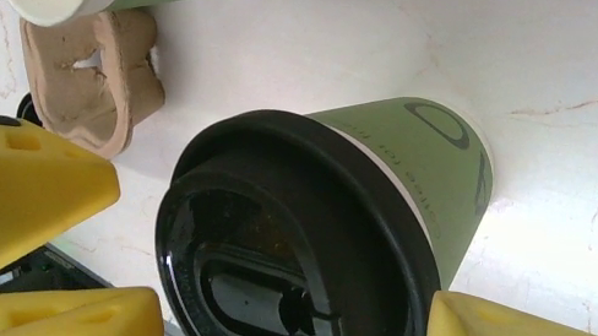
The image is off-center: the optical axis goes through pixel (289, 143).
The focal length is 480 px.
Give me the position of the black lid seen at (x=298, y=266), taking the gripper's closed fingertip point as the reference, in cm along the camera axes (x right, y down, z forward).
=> (0.1, -0.6, 1.2)
